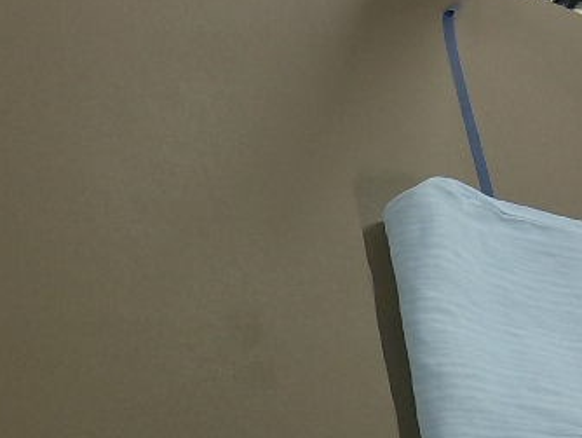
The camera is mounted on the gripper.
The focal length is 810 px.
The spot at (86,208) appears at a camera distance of 14.0 inches.
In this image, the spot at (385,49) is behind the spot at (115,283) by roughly 7.0 inches.
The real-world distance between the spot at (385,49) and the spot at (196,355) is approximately 10.2 inches.
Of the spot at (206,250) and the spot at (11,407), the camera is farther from the spot at (206,250).
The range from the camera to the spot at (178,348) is 13.5 inches.
